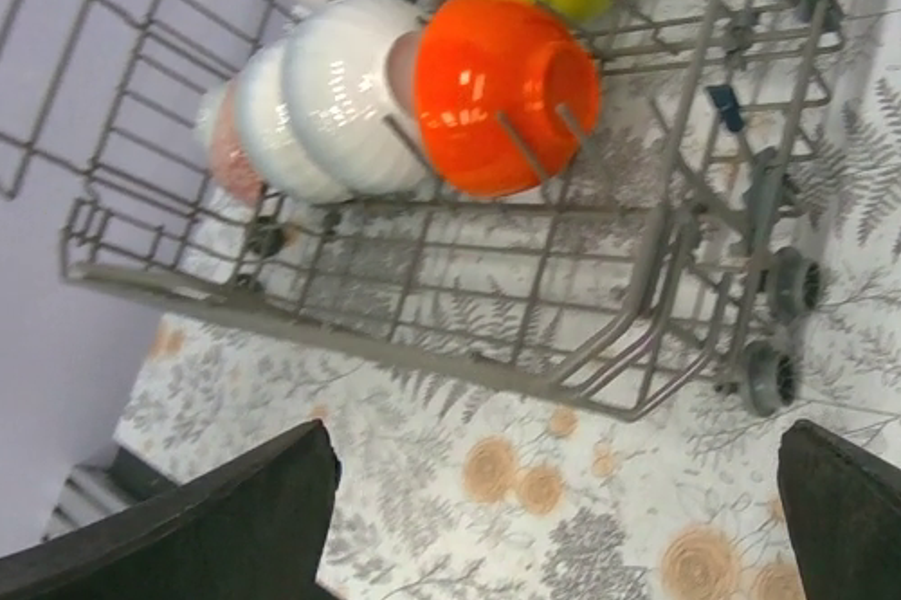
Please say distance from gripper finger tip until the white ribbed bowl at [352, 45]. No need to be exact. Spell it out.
thirty-five centimetres
